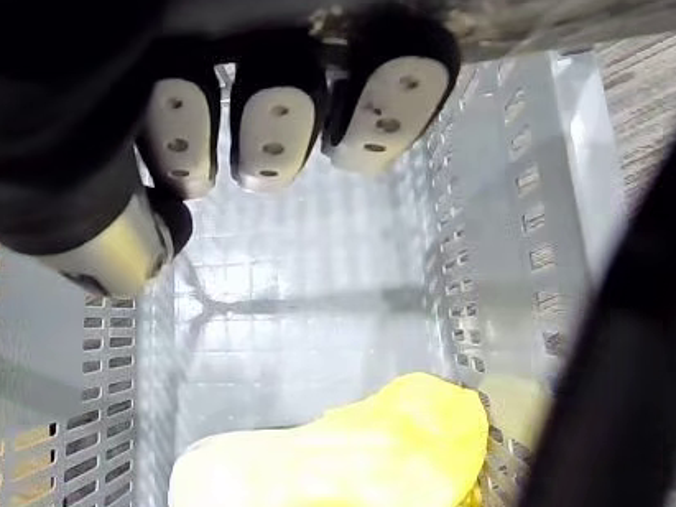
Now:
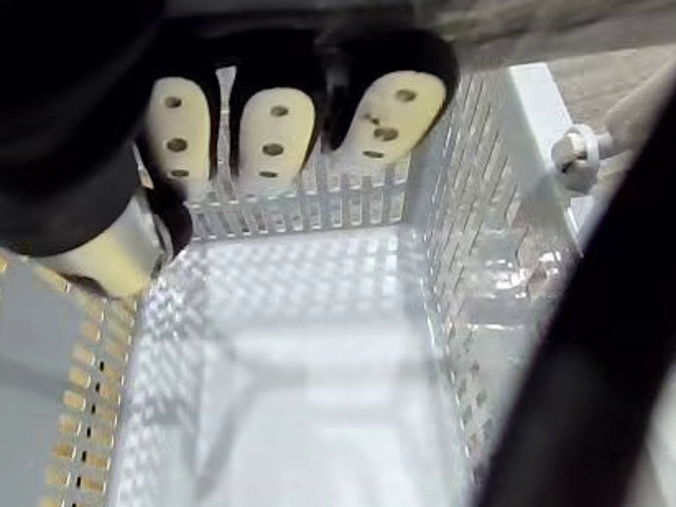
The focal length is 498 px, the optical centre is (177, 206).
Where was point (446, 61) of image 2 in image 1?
on the gripper
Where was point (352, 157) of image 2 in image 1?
on the gripper
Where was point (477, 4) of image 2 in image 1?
moved
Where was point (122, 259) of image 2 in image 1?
on the gripper
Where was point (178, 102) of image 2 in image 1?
on the gripper
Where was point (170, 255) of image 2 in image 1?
on the gripper
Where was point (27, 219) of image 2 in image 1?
on the gripper
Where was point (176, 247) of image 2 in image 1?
on the gripper
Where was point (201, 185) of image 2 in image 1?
on the gripper
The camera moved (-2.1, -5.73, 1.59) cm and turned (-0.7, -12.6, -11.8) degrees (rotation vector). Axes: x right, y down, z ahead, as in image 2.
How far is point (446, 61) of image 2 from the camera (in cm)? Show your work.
Same point in image 1: it moves with the camera, so can't triangulate
Depth by eye ≈ 7.3 cm
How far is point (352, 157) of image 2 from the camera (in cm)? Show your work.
Same point in image 1: it moves with the camera, so can't triangulate
Depth by eye ≈ 9.6 cm
